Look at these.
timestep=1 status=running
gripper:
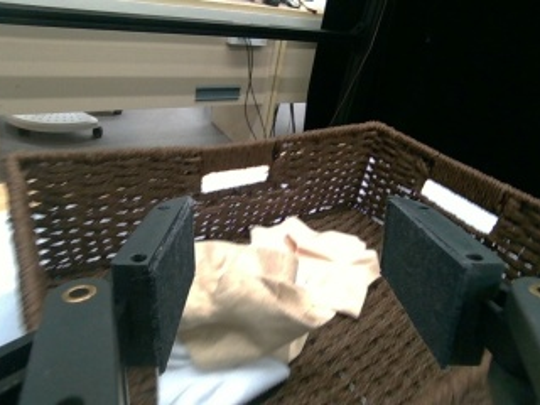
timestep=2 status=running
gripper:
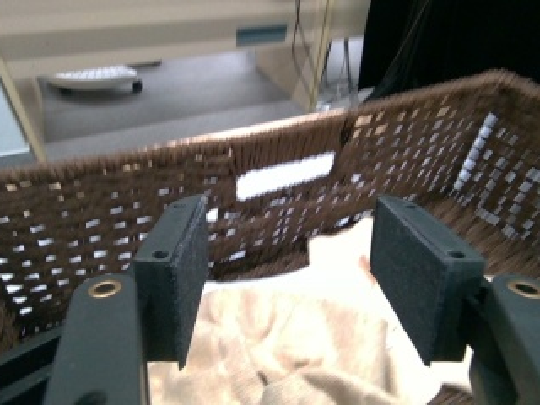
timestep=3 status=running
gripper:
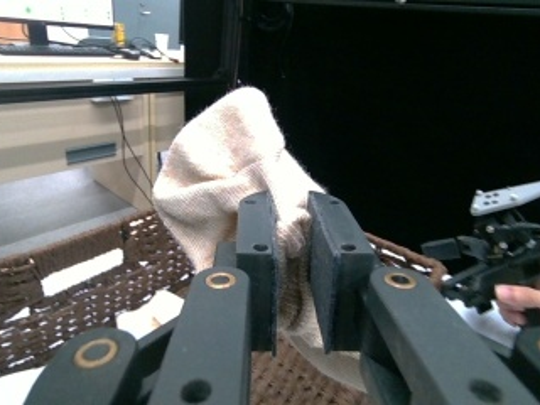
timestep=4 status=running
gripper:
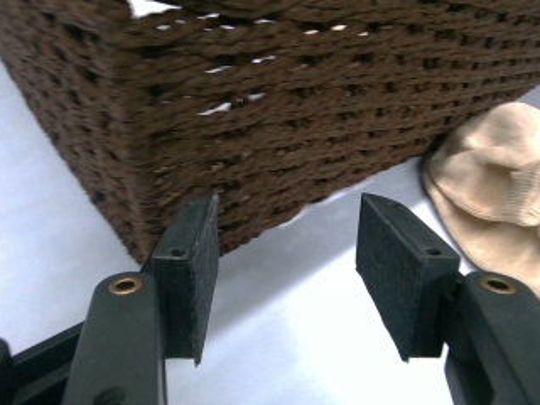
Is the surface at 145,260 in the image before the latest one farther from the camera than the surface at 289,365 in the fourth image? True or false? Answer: true
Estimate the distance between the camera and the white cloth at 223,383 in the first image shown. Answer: 241 mm
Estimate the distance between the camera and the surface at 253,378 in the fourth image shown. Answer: 131 mm
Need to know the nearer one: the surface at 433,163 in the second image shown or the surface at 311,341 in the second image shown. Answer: the surface at 311,341 in the second image shown
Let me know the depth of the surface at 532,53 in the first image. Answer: 1136 mm
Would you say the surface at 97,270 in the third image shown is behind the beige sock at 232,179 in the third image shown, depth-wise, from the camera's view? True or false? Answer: true
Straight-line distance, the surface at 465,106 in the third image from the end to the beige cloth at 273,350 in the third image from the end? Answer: 242 mm
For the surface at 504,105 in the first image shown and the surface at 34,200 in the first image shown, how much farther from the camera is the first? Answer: 952 mm
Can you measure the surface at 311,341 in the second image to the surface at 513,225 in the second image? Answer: 230 mm
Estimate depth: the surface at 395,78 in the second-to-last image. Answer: 1225 mm
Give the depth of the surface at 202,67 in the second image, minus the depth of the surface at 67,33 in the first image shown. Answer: 868 mm
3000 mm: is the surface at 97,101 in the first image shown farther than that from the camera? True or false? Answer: false
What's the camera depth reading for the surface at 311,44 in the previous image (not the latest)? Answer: 1439 mm
